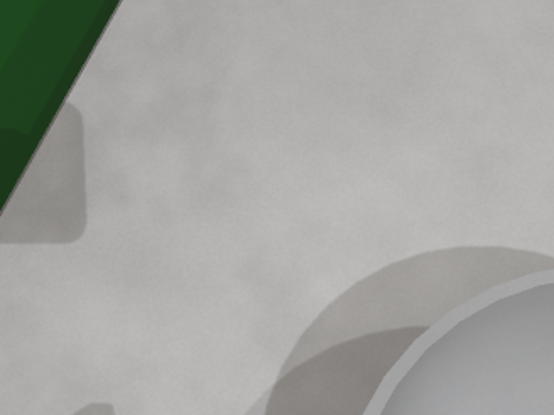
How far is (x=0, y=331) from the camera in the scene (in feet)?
0.76

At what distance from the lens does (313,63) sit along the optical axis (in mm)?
258

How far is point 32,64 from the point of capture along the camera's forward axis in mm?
541

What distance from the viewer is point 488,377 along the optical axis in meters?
0.20

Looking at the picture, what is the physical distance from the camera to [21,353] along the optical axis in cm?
22.8

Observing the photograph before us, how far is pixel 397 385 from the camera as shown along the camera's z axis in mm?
171

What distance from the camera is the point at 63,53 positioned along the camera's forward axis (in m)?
0.57

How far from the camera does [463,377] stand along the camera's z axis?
0.19 m

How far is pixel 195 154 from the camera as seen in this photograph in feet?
0.81
